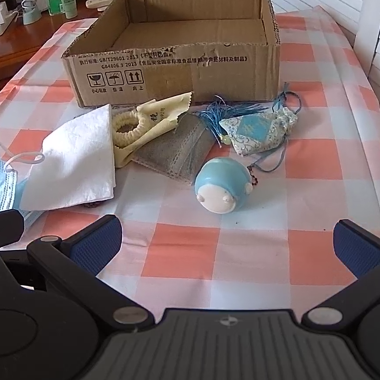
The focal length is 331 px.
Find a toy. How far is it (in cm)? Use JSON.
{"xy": [224, 185], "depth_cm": 25.7}
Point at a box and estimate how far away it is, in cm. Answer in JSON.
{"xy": [178, 53], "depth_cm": 34.0}
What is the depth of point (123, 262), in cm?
24.4
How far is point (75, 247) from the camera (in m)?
0.094
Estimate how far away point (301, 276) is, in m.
0.233
